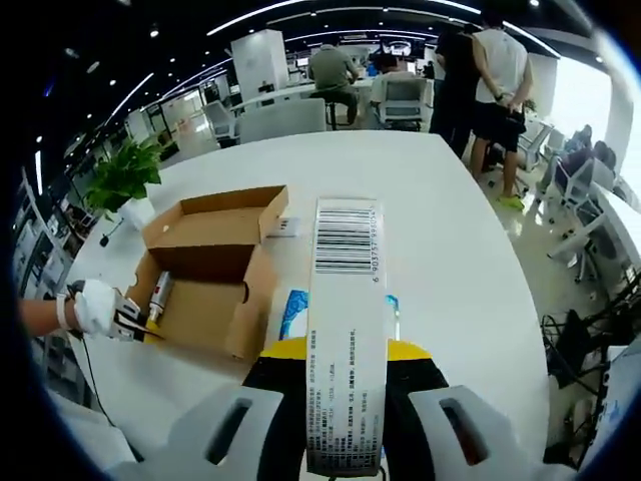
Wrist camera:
Q: Before the grasp: does the barcode fit within a 4.3 cm grip aperture?
(1) No
(2) Yes
A: (2) Yes
Q: I'd like the distance from the camera to the brown box.
(1) 10 cm
(2) 6 cm
(3) 29 cm
(4) 17 cm
A: (3) 29 cm
